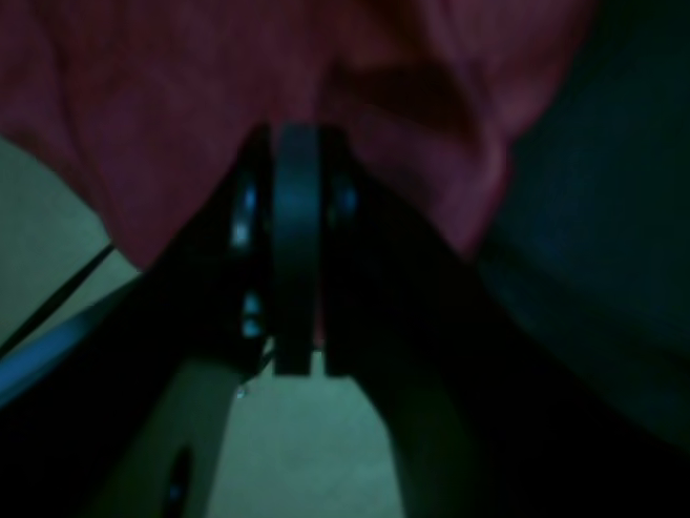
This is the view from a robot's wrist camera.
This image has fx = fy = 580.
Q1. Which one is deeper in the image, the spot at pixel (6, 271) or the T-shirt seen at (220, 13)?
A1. spot at pixel (6, 271)

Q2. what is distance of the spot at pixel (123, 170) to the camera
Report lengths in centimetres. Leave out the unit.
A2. 19.2

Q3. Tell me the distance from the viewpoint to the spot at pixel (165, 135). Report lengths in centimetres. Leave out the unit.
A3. 18.6

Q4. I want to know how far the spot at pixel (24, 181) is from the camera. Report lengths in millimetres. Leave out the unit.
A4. 1340

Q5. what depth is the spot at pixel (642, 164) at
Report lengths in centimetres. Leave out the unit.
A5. 14.6

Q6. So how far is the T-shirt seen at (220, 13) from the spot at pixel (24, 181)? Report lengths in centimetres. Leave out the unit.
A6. 139.5

